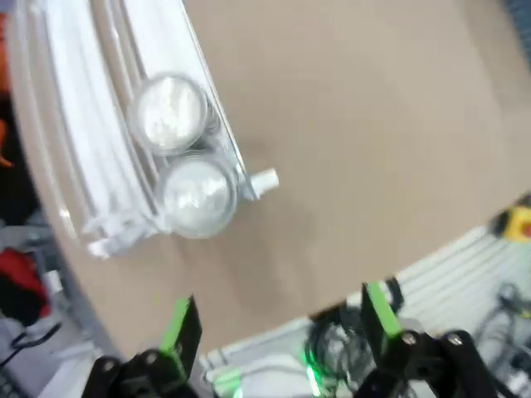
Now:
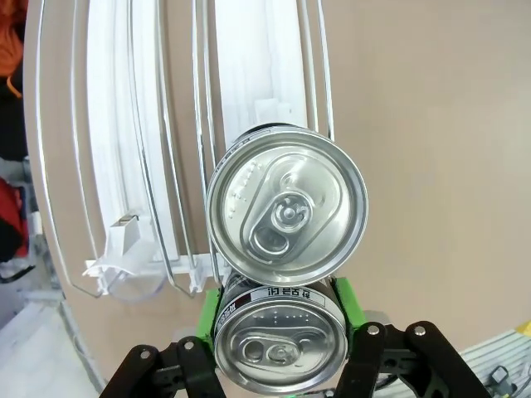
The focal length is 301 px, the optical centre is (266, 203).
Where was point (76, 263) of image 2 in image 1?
[83, 248]
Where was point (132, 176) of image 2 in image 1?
[110, 167]
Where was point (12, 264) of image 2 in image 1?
[39, 326]
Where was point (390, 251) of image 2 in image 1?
[310, 170]
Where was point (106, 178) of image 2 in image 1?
[93, 174]
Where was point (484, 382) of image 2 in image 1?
[496, 304]
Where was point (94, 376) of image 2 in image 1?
out of view
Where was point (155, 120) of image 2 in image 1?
[117, 125]
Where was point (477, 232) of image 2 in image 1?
[387, 138]
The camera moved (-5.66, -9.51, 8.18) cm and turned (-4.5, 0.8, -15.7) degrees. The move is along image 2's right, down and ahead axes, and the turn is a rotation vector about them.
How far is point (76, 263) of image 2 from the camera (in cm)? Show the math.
In image 1: (83, 248)
Lens distortion: too large to triangulate
Depth ≈ 25.8 cm
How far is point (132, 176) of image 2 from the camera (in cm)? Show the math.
In image 1: (110, 167)
Lens distortion: too large to triangulate
Depth ≈ 23.5 cm
